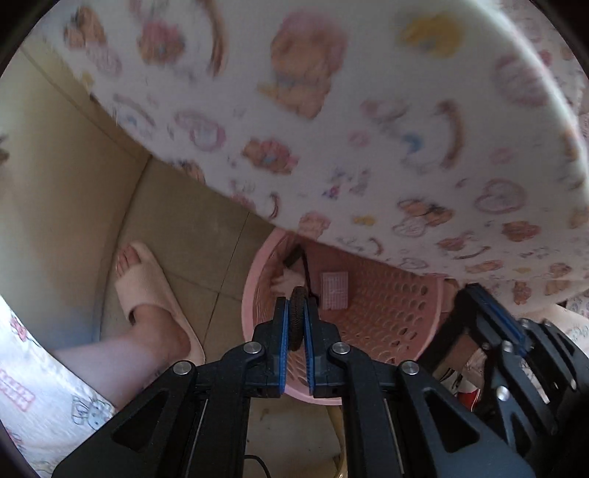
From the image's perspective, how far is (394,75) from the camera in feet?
0.16

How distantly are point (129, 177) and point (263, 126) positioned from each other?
0.40 m

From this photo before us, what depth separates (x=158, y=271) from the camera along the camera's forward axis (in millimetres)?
365

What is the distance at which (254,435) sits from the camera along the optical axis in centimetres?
39.4

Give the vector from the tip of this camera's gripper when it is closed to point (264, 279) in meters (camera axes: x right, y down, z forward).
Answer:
(-0.028, -0.001, 0.096)

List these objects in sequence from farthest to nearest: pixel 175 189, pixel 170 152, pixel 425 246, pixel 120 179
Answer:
pixel 175 189
pixel 120 179
pixel 425 246
pixel 170 152

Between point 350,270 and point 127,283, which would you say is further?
point 350,270

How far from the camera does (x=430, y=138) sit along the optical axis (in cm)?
6.8

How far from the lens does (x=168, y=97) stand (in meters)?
0.08

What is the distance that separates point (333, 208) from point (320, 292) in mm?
294

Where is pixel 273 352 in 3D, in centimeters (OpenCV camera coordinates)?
(-0.7, 3.7, 7.2)

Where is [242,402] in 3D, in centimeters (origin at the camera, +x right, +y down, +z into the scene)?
(-1.4, 4.3, 5.0)

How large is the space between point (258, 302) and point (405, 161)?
18.7 cm

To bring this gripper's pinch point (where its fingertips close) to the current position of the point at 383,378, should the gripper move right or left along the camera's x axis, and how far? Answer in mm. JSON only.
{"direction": "right", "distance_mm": 29}

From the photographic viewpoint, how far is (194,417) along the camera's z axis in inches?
1.94

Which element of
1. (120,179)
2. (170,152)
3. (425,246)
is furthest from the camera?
(120,179)

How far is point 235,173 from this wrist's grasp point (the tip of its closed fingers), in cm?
8.8

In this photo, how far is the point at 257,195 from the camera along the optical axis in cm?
15.4

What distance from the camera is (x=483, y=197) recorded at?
0.267ft

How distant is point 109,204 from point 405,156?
44.4 cm

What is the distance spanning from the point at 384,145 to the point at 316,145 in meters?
0.03

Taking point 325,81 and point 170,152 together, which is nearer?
point 325,81

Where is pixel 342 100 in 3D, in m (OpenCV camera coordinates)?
(0.018, -0.051, 0.067)

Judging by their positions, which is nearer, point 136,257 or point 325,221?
point 325,221

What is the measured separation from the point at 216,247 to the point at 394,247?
0.32 m

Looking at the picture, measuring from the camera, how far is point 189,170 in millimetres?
143

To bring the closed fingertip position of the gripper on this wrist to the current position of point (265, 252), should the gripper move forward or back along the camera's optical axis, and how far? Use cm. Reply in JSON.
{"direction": "forward", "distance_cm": 7.5}
